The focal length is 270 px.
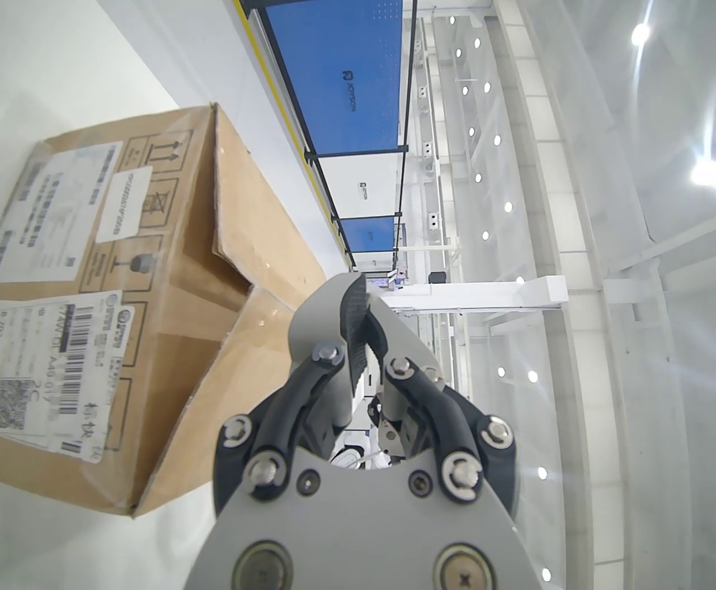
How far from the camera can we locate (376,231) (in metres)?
4.795

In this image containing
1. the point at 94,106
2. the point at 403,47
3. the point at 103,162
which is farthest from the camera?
the point at 403,47

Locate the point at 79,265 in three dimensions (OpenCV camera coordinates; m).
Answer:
(-0.173, -0.018, 0.151)

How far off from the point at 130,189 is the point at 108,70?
0.690ft

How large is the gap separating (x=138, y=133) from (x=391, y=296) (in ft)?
23.658

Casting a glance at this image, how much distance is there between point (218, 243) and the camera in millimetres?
164

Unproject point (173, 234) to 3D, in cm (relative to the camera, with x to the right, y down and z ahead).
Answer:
(-11.1, -3.5, 15.0)

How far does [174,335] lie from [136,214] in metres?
0.080

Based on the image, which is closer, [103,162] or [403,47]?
[103,162]

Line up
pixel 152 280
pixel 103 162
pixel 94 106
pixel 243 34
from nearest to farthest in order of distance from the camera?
pixel 152 280 < pixel 103 162 < pixel 94 106 < pixel 243 34

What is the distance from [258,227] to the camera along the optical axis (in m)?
0.221

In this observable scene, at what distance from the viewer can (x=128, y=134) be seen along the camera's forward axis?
178 mm

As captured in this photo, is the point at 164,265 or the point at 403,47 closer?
the point at 164,265

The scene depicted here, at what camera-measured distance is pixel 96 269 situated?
0.148 metres

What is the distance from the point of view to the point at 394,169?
3227 millimetres

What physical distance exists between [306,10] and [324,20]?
0.126 meters

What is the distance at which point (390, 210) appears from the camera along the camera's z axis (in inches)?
162.85

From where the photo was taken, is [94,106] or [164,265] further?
[94,106]

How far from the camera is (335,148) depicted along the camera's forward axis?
2880mm

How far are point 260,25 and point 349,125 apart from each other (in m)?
1.047

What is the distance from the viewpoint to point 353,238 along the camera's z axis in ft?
16.518

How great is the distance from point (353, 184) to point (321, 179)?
41.8cm

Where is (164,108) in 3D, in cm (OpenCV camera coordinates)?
(-25.7, -23.7, 32.0)
